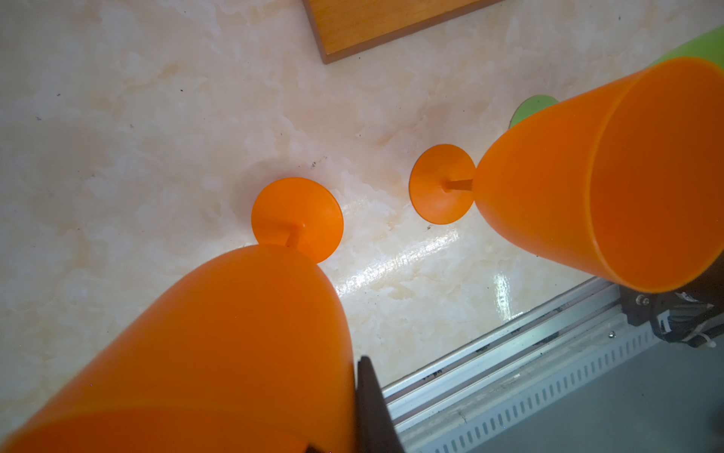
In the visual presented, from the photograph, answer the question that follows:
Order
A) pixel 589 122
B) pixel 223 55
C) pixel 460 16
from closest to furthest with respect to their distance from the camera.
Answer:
1. pixel 589 122
2. pixel 223 55
3. pixel 460 16

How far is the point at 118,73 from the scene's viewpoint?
19.3 cm

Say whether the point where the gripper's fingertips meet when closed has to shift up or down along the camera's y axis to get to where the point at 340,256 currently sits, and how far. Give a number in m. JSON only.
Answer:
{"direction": "up", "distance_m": 0.023}

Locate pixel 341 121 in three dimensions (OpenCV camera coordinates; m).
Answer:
(-0.010, -0.089, 0.229)

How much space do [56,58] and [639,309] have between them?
2.076ft

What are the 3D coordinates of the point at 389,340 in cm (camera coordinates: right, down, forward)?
(4.0, 11.4, 27.3)

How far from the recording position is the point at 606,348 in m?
0.33

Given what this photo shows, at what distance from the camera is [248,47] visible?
8.15 inches

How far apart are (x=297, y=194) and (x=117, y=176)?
14.3 cm

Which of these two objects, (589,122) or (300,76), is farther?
(300,76)

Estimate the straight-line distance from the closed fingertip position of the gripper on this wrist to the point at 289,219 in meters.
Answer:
0.15

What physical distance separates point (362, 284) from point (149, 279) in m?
0.19

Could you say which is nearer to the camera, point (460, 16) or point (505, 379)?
point (460, 16)

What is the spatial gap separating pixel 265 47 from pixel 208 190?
121 mm

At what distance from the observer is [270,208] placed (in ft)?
0.72

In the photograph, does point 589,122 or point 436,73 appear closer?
point 589,122

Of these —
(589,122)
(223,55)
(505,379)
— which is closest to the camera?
(589,122)

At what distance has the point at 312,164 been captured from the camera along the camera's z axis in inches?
9.08

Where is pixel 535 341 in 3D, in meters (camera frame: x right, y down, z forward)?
(0.227, 0.132, 0.312)

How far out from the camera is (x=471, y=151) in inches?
10.16

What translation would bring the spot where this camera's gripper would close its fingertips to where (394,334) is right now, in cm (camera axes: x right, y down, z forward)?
(4.6, 5.8, 17.9)

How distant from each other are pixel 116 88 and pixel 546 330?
490 mm

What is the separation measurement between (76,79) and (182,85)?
7.2 centimetres

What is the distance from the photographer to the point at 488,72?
0.817ft

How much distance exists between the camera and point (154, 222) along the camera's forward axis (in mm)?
214

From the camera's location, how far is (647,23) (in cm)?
27.4

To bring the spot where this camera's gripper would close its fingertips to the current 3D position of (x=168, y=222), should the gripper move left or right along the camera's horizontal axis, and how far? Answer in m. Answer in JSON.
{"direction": "left", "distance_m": 0.156}
